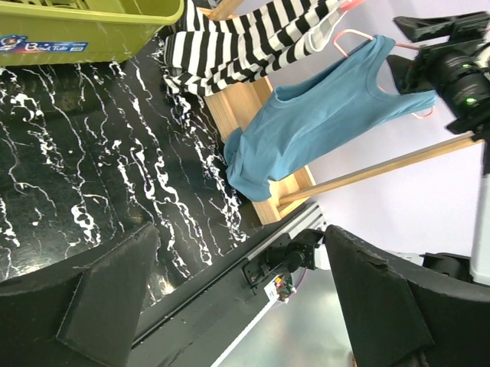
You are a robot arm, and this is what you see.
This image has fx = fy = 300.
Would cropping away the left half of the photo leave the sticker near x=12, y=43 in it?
No.
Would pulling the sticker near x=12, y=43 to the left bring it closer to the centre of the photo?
No.
